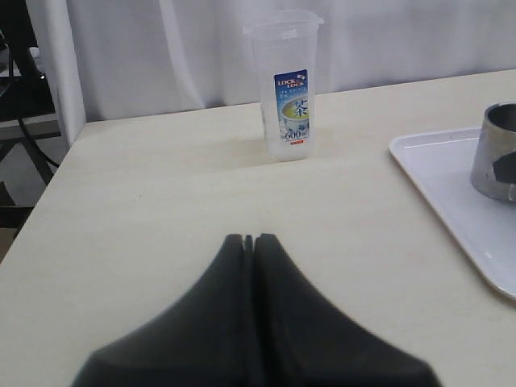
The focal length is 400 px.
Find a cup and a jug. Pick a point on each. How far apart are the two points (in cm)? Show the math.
Cup: at (496, 154), depth ≈ 39.1 cm
Jug: at (288, 89), depth ≈ 45.4 cm
Offset across the image ≈ 21.2 cm
Depth offset = 45.4 − 39.1 = 6.3 cm
Distance = √(offset across the image² + depth offset²) = √(21.2² + 6.3²) = 22.1 cm
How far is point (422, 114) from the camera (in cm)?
58.4
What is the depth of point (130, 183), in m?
0.504
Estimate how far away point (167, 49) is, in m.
0.612
